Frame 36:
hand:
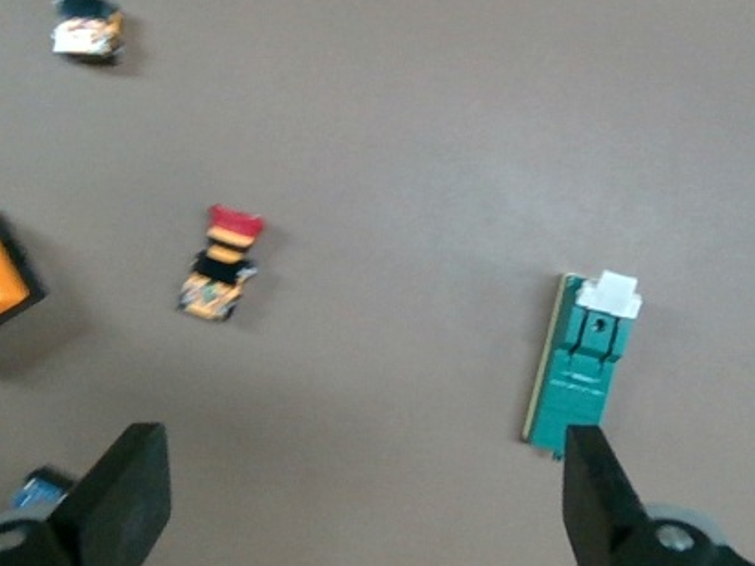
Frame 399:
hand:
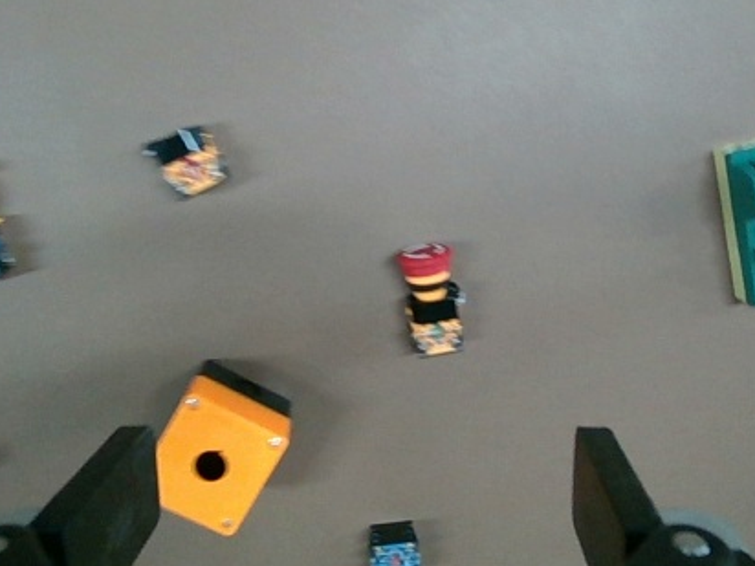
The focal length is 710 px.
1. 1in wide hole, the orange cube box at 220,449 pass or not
no
